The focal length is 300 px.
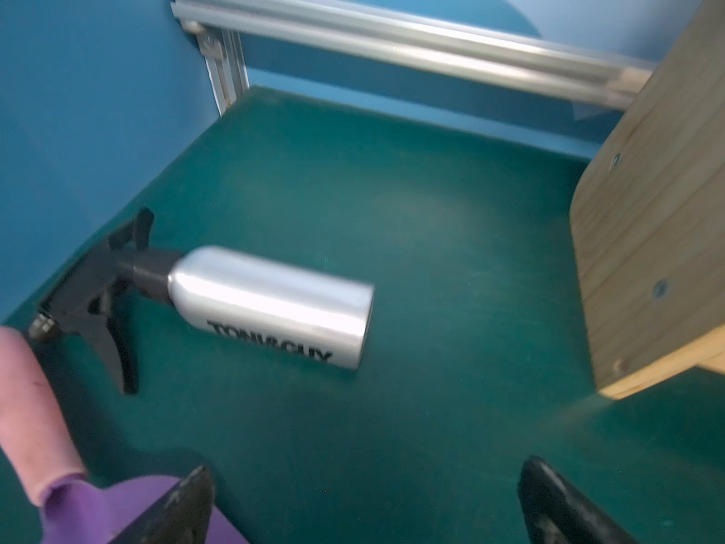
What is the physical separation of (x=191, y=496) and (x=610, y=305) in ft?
0.79

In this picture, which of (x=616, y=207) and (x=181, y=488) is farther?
(x=616, y=207)

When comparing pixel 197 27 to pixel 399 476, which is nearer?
pixel 399 476

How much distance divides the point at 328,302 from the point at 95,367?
141 mm

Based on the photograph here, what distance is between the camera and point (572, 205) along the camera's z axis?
292mm

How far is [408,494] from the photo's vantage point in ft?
0.47

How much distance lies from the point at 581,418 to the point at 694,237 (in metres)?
0.11

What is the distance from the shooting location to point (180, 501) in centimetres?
7.2

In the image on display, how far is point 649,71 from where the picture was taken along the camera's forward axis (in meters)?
0.27

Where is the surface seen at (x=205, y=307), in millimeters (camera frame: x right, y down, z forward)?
(-85, 19, 164)

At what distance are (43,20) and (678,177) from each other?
412 mm

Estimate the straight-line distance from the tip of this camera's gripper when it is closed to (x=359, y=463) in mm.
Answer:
71

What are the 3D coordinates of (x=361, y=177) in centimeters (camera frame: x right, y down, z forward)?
(-0.1, -8.4, 30.5)

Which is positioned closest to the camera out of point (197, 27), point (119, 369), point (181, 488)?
point (181, 488)

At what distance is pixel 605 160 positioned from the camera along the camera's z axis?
260mm

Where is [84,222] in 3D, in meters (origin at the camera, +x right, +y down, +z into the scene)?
(-0.235, -0.039, 0.262)

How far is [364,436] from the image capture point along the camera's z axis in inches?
6.28

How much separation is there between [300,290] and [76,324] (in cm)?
13.2

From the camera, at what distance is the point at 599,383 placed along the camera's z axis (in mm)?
185

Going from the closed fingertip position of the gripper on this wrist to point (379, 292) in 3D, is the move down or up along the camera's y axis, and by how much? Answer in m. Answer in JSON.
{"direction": "up", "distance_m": 0.044}

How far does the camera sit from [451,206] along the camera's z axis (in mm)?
289

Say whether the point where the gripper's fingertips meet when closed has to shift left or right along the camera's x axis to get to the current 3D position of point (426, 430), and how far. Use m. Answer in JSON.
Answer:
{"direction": "right", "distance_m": 0.037}

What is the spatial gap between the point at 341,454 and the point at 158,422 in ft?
0.32

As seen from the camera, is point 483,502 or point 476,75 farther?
point 476,75

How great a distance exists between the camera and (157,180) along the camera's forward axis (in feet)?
0.92

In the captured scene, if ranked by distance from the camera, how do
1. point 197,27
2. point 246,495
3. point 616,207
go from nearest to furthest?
point 246,495 → point 616,207 → point 197,27

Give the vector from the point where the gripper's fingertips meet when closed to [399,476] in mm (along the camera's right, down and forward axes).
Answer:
(20, 40, 60)
